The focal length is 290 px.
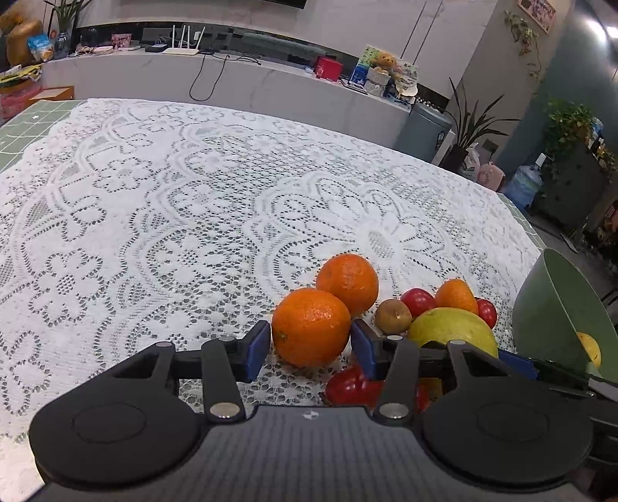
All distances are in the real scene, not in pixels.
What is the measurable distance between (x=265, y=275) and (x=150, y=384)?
15.1cm

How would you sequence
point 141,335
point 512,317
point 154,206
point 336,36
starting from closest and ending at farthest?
point 141,335 → point 154,206 → point 512,317 → point 336,36

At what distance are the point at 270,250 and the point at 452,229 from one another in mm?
272

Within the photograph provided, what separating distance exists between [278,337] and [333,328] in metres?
0.029

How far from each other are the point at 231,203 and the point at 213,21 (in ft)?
5.670

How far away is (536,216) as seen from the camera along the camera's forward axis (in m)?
2.199

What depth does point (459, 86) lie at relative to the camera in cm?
161.0

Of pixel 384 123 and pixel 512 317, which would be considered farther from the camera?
pixel 384 123

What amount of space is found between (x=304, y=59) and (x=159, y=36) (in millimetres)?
948

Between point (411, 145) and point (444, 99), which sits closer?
point (411, 145)

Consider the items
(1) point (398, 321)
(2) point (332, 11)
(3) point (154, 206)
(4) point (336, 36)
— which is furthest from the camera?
(4) point (336, 36)

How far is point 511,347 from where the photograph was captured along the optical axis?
0.242 meters

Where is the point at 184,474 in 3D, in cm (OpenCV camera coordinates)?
(-2.3, 4.0, 3.8)

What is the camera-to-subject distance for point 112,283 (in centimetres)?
16.3

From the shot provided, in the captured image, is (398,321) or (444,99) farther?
(444,99)

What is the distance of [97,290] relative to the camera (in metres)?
0.155

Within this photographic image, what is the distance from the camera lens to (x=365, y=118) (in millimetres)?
1555

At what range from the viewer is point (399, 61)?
148.5 centimetres

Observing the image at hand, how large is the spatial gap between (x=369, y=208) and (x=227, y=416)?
298 millimetres

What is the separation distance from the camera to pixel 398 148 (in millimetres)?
1599

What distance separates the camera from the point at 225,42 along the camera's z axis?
132.3 cm

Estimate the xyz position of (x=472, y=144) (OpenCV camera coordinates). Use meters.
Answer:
(1.213, -0.853, 1.795)

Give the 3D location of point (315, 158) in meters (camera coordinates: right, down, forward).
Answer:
(0.007, -0.136, 0.376)
